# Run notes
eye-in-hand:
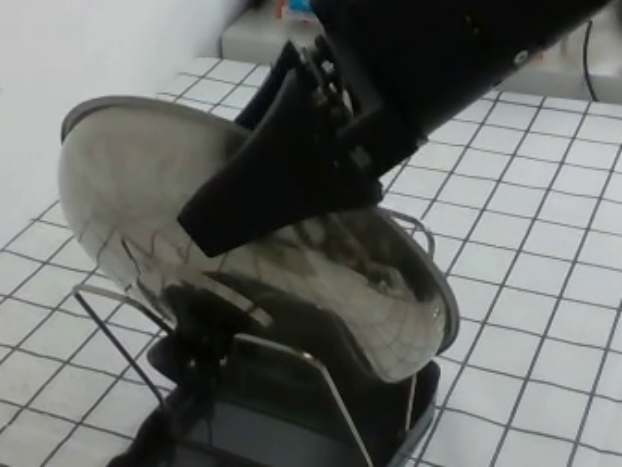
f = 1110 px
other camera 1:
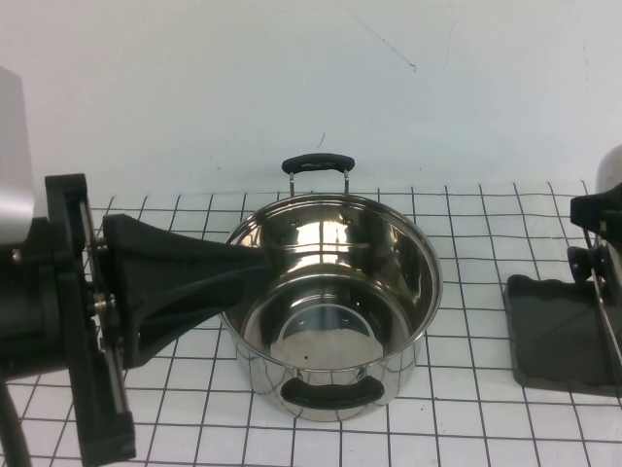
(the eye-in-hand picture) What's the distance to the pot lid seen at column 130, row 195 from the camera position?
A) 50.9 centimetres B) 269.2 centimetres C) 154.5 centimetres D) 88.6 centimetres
A
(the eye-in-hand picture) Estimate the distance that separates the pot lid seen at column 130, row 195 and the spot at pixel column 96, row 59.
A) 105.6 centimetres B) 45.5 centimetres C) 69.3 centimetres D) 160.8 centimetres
B
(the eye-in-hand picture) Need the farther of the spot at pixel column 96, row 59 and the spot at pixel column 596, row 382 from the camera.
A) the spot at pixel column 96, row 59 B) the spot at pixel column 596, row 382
A
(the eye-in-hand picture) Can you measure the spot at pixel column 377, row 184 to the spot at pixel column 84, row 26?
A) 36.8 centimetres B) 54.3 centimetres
B
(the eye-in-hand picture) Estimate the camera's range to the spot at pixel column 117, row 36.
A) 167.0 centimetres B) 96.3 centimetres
B
